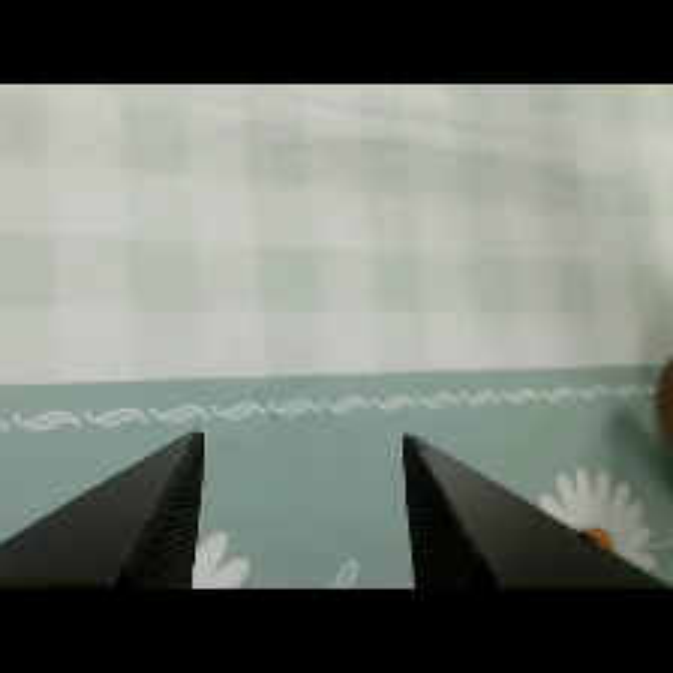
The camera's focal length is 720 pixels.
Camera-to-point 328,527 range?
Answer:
roughly 420 mm
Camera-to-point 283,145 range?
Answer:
roughly 447 mm
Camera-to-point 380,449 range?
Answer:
roughly 443 mm
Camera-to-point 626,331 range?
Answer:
roughly 551 mm
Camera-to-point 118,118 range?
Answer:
roughly 404 mm
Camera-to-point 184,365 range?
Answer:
roughly 399 mm
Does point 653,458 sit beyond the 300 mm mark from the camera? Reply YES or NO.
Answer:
YES
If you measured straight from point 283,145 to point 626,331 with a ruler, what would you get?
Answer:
roughly 300 mm
